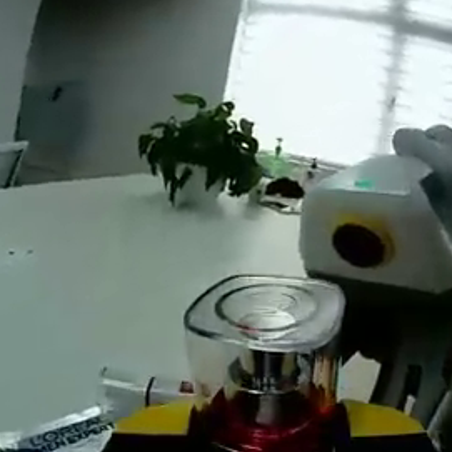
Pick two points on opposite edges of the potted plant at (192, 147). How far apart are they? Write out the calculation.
Real span ≈ 35.1 cm
Endpoints: (141, 155), (255, 139)
Apparent span = √((255 − 141)² + (155 − 139)²) = 115 px
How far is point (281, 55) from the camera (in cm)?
229.0
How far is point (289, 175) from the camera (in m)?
1.742
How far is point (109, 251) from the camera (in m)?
0.556
